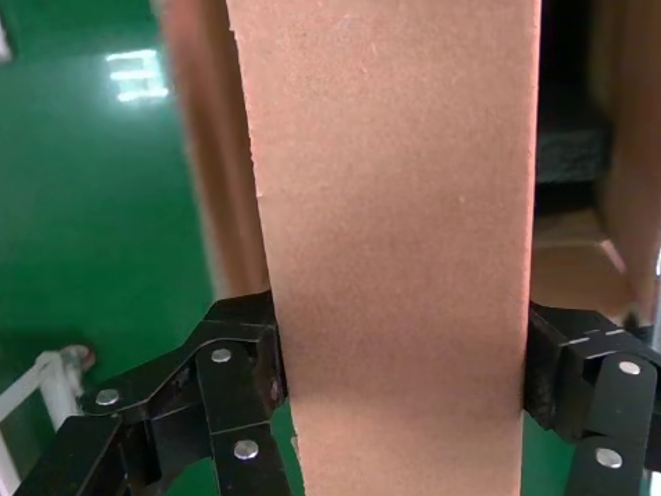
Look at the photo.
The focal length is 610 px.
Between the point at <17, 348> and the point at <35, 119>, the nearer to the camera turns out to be the point at <35, 119>.
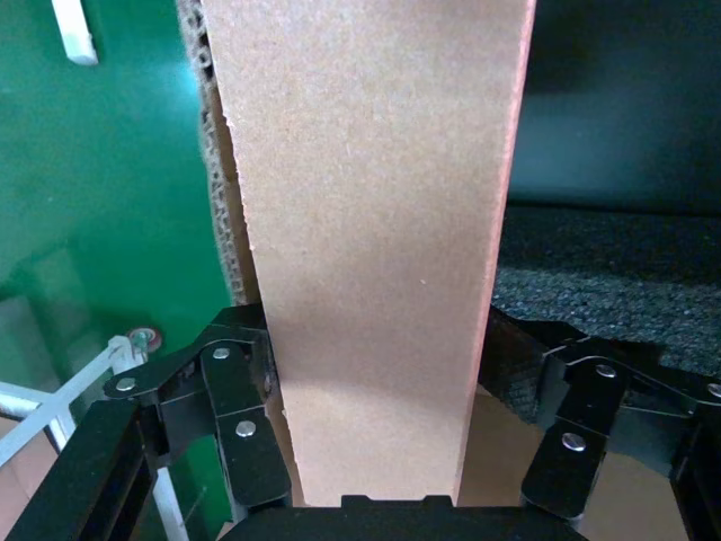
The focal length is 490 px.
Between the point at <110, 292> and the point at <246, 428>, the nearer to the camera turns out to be the point at <246, 428>.
